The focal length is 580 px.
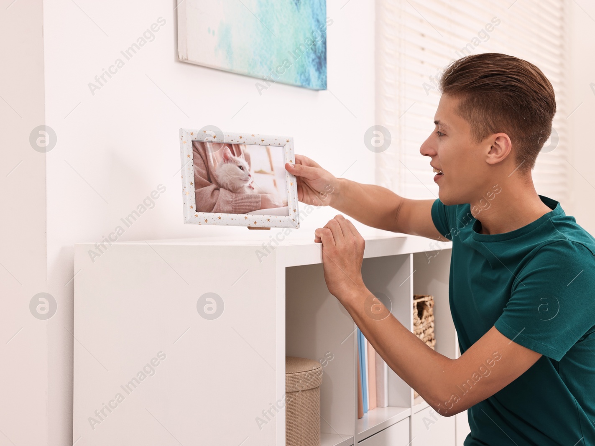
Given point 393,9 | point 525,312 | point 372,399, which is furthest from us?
point 393,9

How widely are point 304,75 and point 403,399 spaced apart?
3.03 ft

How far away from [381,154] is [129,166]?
104cm

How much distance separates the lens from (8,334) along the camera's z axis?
1110 millimetres

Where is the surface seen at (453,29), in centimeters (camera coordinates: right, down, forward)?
(62, -77, 231)

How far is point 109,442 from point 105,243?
0.37 m

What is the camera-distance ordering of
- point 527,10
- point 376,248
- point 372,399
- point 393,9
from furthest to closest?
1. point 527,10
2. point 393,9
3. point 372,399
4. point 376,248

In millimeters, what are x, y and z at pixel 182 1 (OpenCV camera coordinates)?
(-262, -503, 1311)

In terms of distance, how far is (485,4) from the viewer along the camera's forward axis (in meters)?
2.51

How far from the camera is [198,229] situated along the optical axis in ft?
4.57

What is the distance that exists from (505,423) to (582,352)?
8.0 inches

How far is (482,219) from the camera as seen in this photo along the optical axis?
118cm

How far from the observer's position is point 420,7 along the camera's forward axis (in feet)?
6.99

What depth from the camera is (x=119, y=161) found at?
1206mm

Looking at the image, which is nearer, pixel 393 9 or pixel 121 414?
pixel 121 414

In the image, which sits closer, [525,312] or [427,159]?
[525,312]

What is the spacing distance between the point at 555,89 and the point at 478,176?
6.57 ft

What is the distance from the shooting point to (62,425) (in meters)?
1.11

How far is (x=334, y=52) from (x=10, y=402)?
1309 millimetres

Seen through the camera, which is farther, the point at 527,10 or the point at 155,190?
the point at 527,10

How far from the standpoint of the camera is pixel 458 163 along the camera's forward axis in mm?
1115

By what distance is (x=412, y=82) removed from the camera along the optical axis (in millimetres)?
2129

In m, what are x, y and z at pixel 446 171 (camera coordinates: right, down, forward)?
(0.29, -0.10, 1.14)
